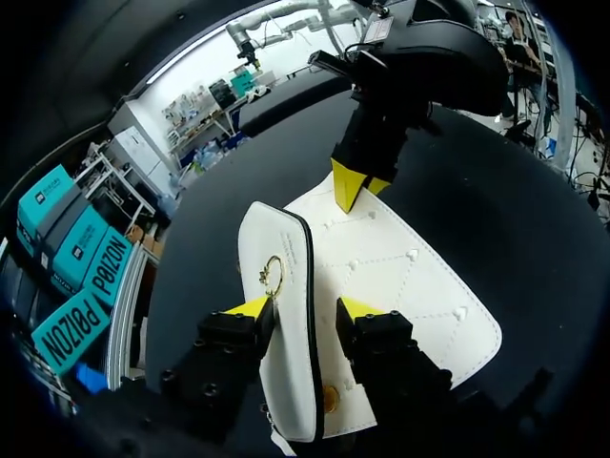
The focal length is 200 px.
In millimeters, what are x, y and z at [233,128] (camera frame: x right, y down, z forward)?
(-1511, -2118, 3767)

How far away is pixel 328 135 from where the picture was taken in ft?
1.24

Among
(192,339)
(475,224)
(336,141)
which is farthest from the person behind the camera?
(336,141)

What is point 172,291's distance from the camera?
290 mm

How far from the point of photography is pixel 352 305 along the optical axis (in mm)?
97

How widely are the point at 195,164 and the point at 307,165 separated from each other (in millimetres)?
3884

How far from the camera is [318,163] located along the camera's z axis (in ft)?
1.04

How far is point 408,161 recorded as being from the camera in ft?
0.76

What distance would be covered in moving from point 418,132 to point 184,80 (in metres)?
4.98

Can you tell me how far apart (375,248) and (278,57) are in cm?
475.4

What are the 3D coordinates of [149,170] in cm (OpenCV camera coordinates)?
(-307.5, -112.8, 300.2)

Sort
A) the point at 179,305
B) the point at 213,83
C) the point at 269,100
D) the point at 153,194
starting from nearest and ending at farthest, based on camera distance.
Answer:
1. the point at 179,305
2. the point at 269,100
3. the point at 153,194
4. the point at 213,83

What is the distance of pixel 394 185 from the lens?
21.8cm

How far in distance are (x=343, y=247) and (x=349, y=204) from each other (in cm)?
3.4

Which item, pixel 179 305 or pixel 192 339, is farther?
pixel 179 305

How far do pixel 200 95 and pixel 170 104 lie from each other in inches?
31.27

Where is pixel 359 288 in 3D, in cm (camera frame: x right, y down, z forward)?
(3.7, 4.1, 12.9)

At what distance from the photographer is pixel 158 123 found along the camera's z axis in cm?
337.9

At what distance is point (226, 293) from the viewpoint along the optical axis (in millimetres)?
229

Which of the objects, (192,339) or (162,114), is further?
(162,114)

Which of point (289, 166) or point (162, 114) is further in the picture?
point (162, 114)

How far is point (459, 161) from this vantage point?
0.620 ft

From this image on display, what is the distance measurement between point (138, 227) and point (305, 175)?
0.97 metres
